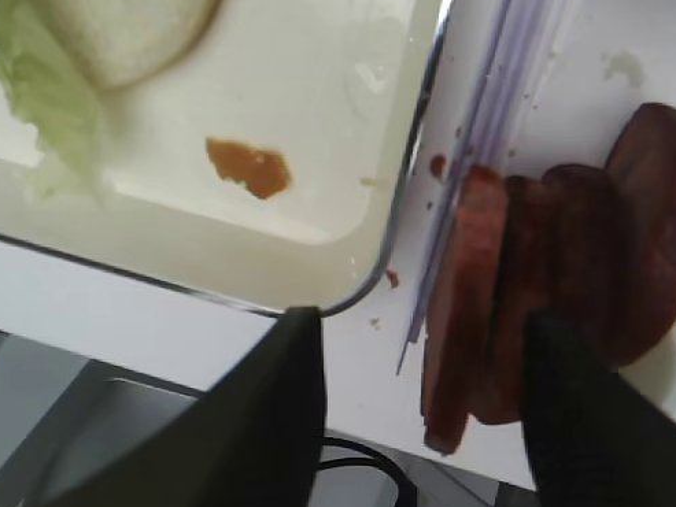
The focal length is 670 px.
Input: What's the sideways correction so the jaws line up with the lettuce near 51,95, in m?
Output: Left 0.088 meters
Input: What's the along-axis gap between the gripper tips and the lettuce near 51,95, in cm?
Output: ~5.9 centimeters
